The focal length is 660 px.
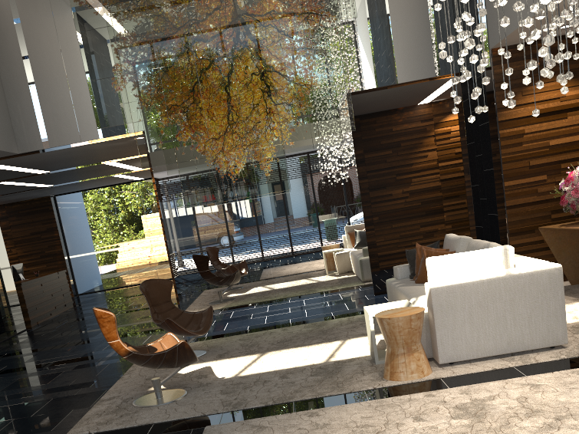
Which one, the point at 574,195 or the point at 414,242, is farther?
the point at 414,242

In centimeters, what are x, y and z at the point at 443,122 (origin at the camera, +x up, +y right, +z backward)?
(163, 274, -1244)

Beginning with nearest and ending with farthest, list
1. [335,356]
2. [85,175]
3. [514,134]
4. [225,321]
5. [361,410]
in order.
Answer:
1. [361,410]
2. [335,356]
3. [514,134]
4. [225,321]
5. [85,175]

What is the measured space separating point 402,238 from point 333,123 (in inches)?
175

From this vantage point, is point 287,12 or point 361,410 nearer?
point 361,410

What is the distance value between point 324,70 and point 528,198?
9.51ft

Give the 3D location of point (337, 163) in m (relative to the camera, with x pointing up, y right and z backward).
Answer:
(0.71, 0.67, -9.51)

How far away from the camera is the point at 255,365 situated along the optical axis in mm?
6376

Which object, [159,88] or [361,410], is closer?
[361,410]

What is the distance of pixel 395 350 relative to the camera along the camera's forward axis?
5108 millimetres

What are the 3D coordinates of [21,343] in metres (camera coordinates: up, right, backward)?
(-2.07, -4.46, -10.69)

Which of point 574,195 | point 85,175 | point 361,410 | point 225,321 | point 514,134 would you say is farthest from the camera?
point 85,175

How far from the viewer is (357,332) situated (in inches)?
282

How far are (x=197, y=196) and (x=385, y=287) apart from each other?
3350mm

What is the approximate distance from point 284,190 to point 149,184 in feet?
35.2

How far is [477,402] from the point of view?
427 cm

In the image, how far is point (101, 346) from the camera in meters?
9.11

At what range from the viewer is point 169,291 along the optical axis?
763cm

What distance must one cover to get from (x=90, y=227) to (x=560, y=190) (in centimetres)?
1368

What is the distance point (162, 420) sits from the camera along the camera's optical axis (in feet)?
16.4

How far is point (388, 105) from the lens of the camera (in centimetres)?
1176

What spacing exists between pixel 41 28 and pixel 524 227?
22.3 ft

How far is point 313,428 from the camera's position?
4265 millimetres
